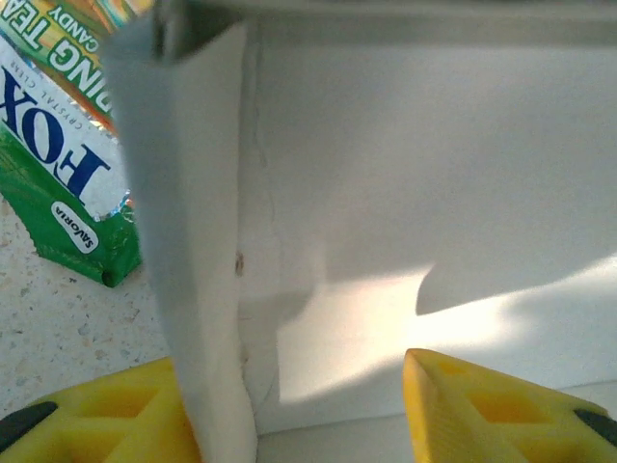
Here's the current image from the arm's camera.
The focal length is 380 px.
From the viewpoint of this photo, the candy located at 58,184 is 0.145 metres away.
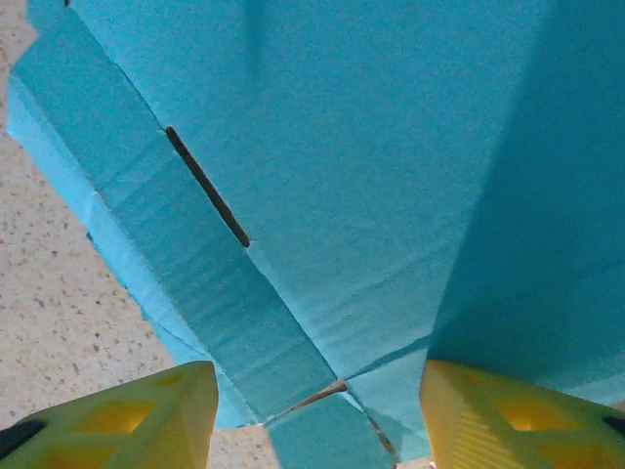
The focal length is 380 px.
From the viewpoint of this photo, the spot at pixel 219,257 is 0.105 metres away.
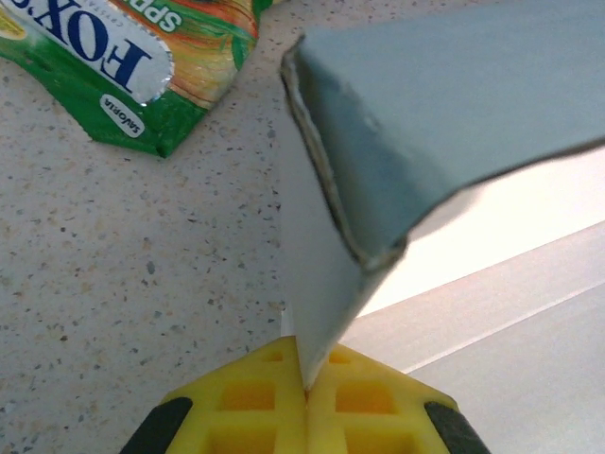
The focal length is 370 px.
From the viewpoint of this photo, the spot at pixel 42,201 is 0.159 metres away.
